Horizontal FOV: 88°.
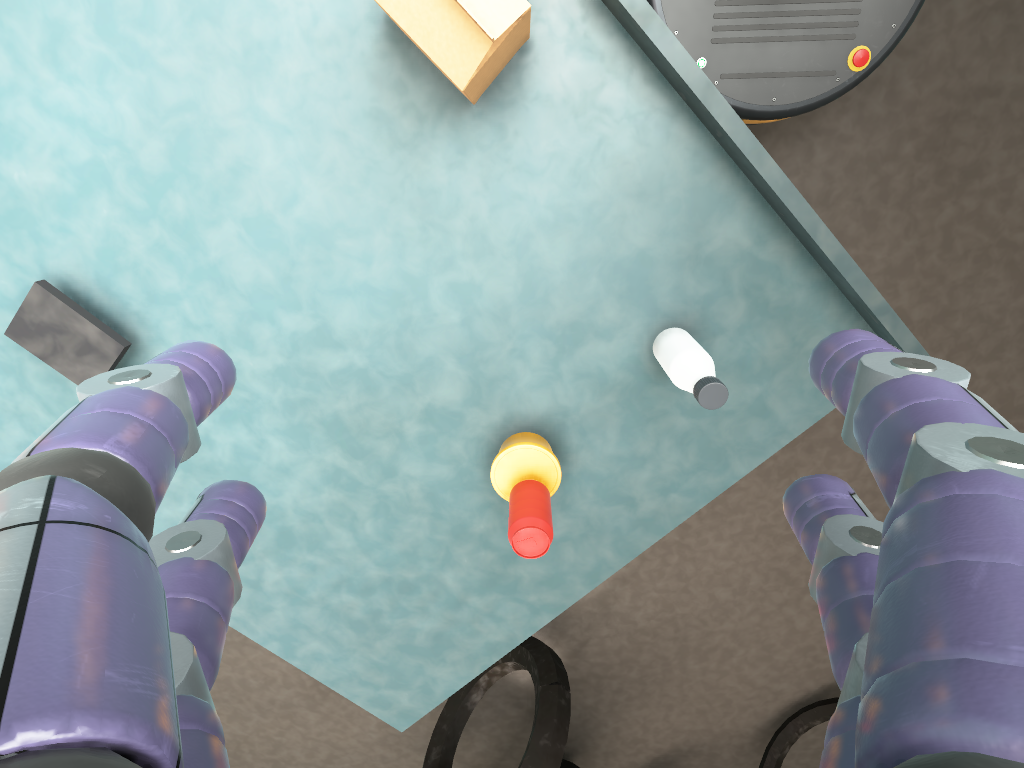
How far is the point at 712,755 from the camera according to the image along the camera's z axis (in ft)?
7.800

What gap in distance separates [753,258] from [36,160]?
942 mm

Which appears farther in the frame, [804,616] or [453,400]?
[804,616]

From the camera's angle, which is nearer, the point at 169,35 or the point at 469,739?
the point at 169,35

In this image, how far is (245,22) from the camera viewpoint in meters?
0.618

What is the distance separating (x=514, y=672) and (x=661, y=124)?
2.179 m

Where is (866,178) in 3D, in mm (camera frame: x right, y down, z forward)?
(972, -563, 1451)

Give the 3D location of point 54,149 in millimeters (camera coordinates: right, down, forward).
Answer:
(-583, -299, 674)

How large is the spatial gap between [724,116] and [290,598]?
100.6 centimetres

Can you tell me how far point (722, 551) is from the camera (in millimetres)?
1944

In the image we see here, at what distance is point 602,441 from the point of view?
2.688 feet

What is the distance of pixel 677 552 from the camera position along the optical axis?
1.950 meters

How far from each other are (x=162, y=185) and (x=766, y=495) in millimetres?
1889

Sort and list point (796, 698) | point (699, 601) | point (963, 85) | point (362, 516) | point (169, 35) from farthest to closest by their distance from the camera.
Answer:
point (796, 698)
point (699, 601)
point (963, 85)
point (362, 516)
point (169, 35)

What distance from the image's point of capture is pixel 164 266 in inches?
28.70

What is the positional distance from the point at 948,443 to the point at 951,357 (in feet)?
6.673

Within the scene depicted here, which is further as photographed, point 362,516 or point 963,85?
point 963,85

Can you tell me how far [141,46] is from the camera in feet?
2.064

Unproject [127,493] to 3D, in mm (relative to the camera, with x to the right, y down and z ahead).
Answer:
(-60, 17, 82)

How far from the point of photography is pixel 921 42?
132.9 cm

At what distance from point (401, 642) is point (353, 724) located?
5.809ft

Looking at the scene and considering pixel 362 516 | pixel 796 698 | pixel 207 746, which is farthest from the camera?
pixel 796 698

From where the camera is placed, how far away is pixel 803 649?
2121 millimetres
